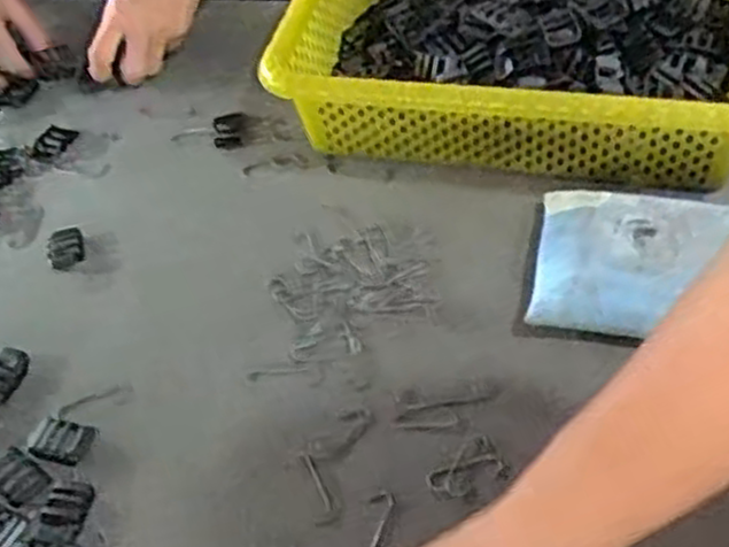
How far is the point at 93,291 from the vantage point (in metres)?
0.625

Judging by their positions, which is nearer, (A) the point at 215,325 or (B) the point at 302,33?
(A) the point at 215,325

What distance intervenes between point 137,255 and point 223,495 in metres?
0.208

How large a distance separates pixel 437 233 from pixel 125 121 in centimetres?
28.4

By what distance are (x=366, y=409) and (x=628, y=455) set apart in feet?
0.738

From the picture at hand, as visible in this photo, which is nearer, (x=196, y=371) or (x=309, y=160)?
(x=196, y=371)

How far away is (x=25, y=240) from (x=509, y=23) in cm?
38.8

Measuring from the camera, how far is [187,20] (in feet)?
2.699

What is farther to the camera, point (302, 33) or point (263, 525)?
point (302, 33)

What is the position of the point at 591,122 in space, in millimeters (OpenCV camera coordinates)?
(150, -99, 593)

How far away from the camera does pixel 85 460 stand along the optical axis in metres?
0.531

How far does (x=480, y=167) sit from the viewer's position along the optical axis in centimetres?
65.7

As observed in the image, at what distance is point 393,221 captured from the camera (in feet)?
2.101

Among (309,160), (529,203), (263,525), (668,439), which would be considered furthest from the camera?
(309,160)

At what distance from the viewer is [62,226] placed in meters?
0.659

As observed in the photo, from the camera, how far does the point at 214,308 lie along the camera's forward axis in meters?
0.597

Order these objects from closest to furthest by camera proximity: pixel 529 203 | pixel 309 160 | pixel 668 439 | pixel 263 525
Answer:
pixel 668 439
pixel 263 525
pixel 529 203
pixel 309 160

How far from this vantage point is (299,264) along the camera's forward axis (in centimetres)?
61.9

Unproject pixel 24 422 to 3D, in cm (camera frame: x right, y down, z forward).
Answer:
(-20.9, 9.1, 55.3)

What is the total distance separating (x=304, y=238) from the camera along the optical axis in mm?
631

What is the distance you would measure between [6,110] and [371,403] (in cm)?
41.5

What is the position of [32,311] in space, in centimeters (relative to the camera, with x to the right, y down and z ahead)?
(-22.6, 2.6, 61.3)

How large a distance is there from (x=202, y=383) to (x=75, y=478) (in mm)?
92
